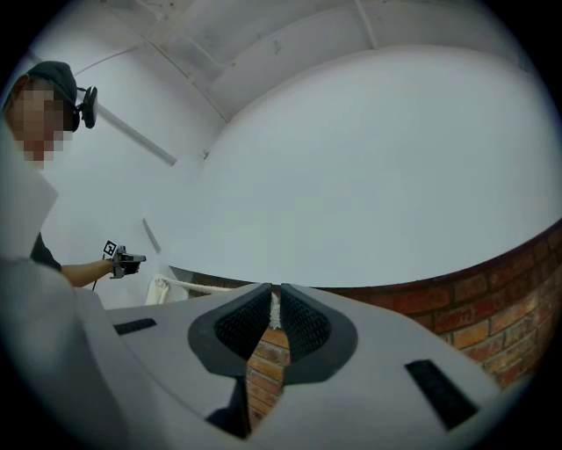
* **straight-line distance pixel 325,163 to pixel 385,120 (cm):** 20.5
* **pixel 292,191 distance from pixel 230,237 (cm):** 22.0
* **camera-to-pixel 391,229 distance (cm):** 16.4
